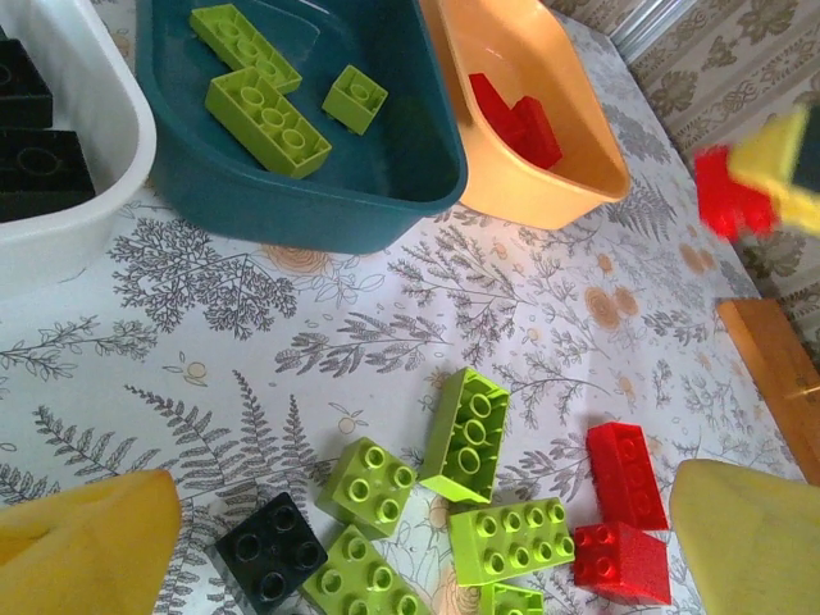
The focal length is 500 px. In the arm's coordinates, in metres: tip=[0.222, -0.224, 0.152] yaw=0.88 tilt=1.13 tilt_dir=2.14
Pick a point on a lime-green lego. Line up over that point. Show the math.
Lime-green lego: pixel (468, 426)
Where the gripper would land: (245, 560)
Error right in the image ≈ 0.105 m
Error up in the image ≈ 0.070 m
Image right, in the arm's axes = (cos(yaw), sin(yaw)) = (cos(0.88), sin(0.88)) = (0.637, 0.771)
Image up, in the arm's axes = (-sin(yaw), cos(yaw)) = (-0.771, 0.637)
Move = error right × image right + error up × image up = 0.105 × (0.637, 0.771) + 0.070 × (-0.771, 0.637) = (0.013, 0.126) m
Target = tip + move = (0.222, -0.224) + (0.013, 0.126) = (0.235, -0.098) m
Length of the move = √(0.013² + 0.126²) = 0.127 m
Already lined up (within 0.02 m)? 0.127 ≥ 0.02, so no
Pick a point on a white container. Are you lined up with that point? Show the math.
White container: pixel (100, 103)
Where the gripper would land: (245, 560)
Error right in the image ≈ -0.096 m
Error up in the image ≈ 0.155 m
Image right, in the arm's axes = (cos(yaw), sin(yaw)) = (cos(0.88), sin(0.88)) = (0.637, 0.771)
Image up, in the arm's axes = (-sin(yaw), cos(yaw)) = (-0.771, 0.637)
Move = error right × image right + error up × image up = -0.096 × (0.637, 0.771) + 0.155 × (-0.771, 0.637) = (-0.181, 0.025) m
Target = tip + move = (0.222, -0.224) + (-0.181, 0.025) = (0.041, -0.199) m
Length of the move = √((-0.181)² + 0.025²) = 0.183 m
Lined up (within 0.02 m)? 0.183 ≥ 0.02, so no
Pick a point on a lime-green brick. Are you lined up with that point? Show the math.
Lime-green brick: pixel (221, 26)
Where the gripper would land: (245, 560)
Error right in the image ≈ -0.070 m
Error up in the image ≈ 0.285 m
Image right, in the arm's axes = (cos(yaw), sin(yaw)) = (cos(0.88), sin(0.88)) = (0.637, 0.771)
Image up, in the arm's axes = (-sin(yaw), cos(yaw)) = (-0.771, 0.637)
Move = error right × image right + error up × image up = -0.070 × (0.637, 0.771) + 0.285 × (-0.771, 0.637) = (-0.264, 0.128) m
Target = tip + move = (0.222, -0.224) + (-0.264, 0.128) = (-0.042, -0.096) m
Length of the move = √((-0.264)² + 0.128²) = 0.293 m
Lined up (within 0.02 m)? 0.293 ≥ 0.02, so no
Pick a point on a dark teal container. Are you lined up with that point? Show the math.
Dark teal container: pixel (393, 176)
Where the gripper would land: (245, 560)
Error right in the image ≈ 0.054 m
Error up in the image ≈ 0.228 m
Image right, in the arm's axes = (cos(yaw), sin(yaw)) = (cos(0.88), sin(0.88)) = (0.637, 0.771)
Image up, in the arm's axes = (-sin(yaw), cos(yaw)) = (-0.771, 0.637)
Move = error right × image right + error up × image up = 0.054 × (0.637, 0.771) + 0.228 × (-0.771, 0.637) = (-0.141, 0.187) m
Target = tip + move = (0.222, -0.224) + (-0.141, 0.187) = (0.081, -0.037) m
Length of the move = √((-0.141)² + 0.187²) = 0.234 m
Lined up (within 0.02 m)? 0.234 ≥ 0.02, so no
